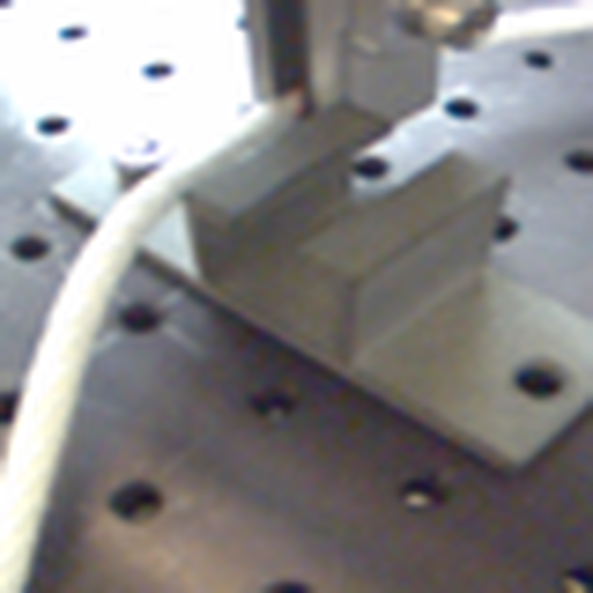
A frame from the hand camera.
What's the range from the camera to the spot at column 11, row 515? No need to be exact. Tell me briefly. Roughly 110 mm from the viewpoint.
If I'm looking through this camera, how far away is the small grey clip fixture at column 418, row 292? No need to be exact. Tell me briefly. Roughly 128 mm.
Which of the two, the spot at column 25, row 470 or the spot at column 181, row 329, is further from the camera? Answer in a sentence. That's the spot at column 181, row 329.
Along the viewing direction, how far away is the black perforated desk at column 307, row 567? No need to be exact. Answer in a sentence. The depth is 114 mm.
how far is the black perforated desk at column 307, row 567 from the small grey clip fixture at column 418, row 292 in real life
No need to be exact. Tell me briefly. approx 46 mm
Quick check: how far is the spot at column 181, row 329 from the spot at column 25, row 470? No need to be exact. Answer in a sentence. I'd say 36 mm.
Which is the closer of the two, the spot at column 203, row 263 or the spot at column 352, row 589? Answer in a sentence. The spot at column 352, row 589 is the nearer one.
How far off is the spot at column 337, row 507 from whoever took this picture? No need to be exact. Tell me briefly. 120 mm or so.
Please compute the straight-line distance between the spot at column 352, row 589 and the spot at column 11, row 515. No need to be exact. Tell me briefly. About 40 mm, straight-line.
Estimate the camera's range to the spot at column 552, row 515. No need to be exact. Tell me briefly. Roughly 118 mm.
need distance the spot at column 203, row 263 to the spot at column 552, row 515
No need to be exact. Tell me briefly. roughly 60 mm
